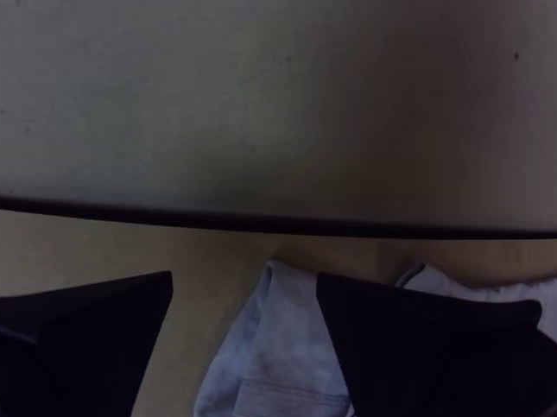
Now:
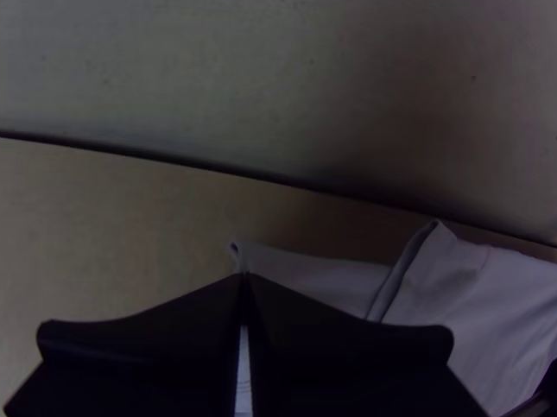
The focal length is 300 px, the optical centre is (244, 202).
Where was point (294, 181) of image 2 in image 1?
[290, 222]
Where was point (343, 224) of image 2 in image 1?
[358, 275]
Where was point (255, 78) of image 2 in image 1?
[207, 96]
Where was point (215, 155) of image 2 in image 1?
[183, 203]
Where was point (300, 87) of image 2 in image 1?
[276, 100]
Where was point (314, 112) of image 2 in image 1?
[303, 133]
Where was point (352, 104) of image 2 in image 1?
[356, 115]
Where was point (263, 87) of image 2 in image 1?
[222, 108]
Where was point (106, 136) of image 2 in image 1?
[53, 193]
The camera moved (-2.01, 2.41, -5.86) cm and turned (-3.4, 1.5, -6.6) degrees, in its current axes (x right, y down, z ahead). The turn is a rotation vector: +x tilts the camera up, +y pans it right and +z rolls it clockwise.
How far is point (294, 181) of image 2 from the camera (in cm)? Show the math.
Same point in image 1: (290, 222)
Lens distortion: small
Without the rotation = (290, 222) rotated by (3.4, -1.5, 6.6) degrees = (280, 209)
Disparity in y = 209 - 181 = 28 px
Pixels from centre = 209 - 202 = 7 px
Depth = (focal length * move down - pixels from centre * move ahead) / disparity = (300 * 2.41 - 7 * (-5.86)) / 28 = (723 - (-41.02)) / 28 = 764.02 / 28 = 27.3 cm
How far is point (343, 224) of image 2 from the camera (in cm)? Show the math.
Same point in image 1: (358, 275)
Lens distortion: too large to triangulate
Depth by eye ≈ 23.8 cm
